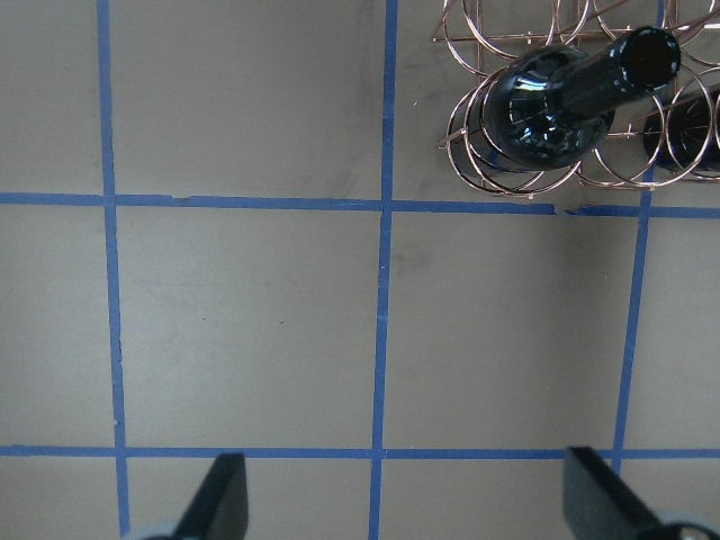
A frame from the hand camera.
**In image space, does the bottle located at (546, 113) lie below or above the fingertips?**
Above.

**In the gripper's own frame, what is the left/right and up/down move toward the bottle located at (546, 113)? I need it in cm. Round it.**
Right 9 cm / up 13 cm.

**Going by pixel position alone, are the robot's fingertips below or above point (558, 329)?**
Below.

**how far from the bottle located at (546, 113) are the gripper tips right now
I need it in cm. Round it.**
21 cm.

